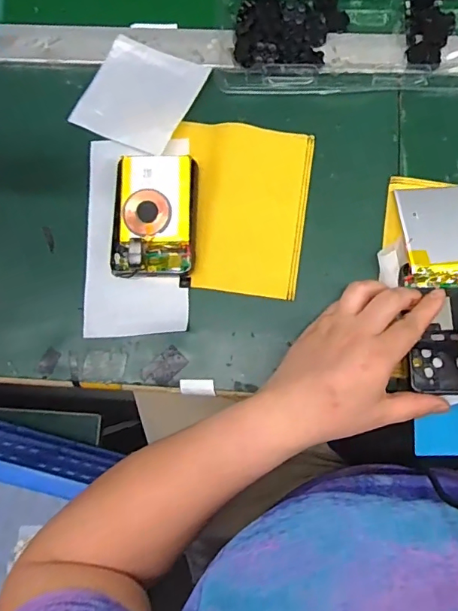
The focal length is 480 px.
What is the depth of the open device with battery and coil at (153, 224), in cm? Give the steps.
Opposite edges: (153, 156), (153, 276)
Actual span ≈ 10.5 cm
Apparent span = 276 - 156 = 120 px
Distance from the camera = focal length · actual span / apparent span = 480 · 10.5 / 120 = 42.0 cm
